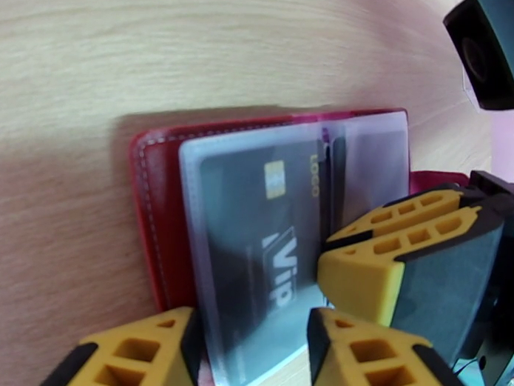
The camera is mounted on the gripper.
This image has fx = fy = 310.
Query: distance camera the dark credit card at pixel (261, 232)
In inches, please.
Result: about 3.9 inches
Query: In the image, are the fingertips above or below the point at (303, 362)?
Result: above
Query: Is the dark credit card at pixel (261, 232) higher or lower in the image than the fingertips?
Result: higher
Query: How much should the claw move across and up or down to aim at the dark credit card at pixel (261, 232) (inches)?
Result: 0.1 inches to the right; 0.8 inches up
